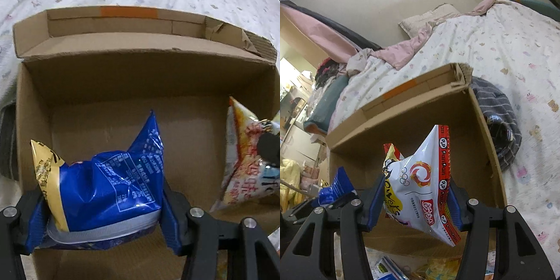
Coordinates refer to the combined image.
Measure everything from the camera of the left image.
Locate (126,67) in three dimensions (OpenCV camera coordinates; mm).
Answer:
(-10, -61, 154)

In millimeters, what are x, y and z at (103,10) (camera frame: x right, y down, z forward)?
(-48, -199, 246)

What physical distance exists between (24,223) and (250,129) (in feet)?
0.518

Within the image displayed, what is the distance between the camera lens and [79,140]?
0.689 feet

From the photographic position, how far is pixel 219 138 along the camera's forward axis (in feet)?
0.844

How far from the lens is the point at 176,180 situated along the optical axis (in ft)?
0.750

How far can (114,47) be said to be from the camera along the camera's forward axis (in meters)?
0.131

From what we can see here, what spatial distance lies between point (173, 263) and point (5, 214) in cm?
14.0

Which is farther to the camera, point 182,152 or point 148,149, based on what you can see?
point 182,152

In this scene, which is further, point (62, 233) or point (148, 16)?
point (148, 16)

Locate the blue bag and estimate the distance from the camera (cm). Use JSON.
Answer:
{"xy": [110, 184], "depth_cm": 8.7}

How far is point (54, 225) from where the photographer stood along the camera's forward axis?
0.084 metres

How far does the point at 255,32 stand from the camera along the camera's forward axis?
0.401 metres

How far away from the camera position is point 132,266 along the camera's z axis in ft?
0.474

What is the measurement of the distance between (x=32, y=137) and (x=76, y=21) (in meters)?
0.213

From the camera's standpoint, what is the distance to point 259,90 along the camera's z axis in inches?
8.66

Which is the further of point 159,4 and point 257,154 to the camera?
point 159,4

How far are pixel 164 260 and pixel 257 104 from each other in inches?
8.66
